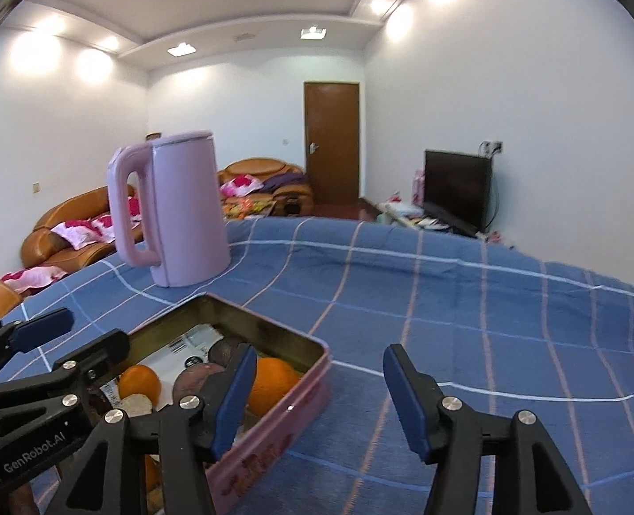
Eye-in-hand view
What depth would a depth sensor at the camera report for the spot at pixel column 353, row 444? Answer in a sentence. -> It's about 0.147m away.
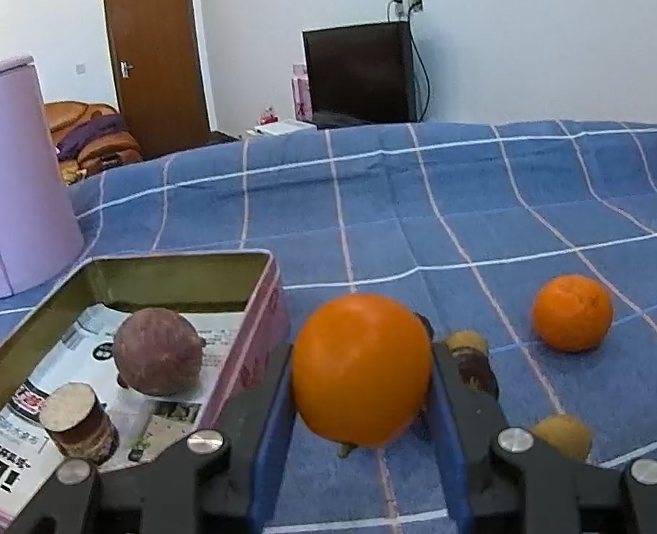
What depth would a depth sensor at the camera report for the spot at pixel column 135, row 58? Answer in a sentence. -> It's about 3.630m away.
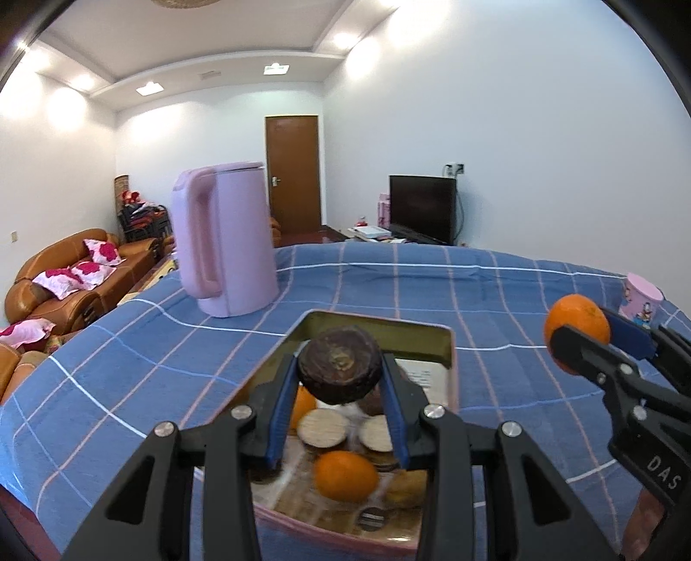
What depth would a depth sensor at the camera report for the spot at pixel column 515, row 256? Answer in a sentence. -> It's about 0.399m away.
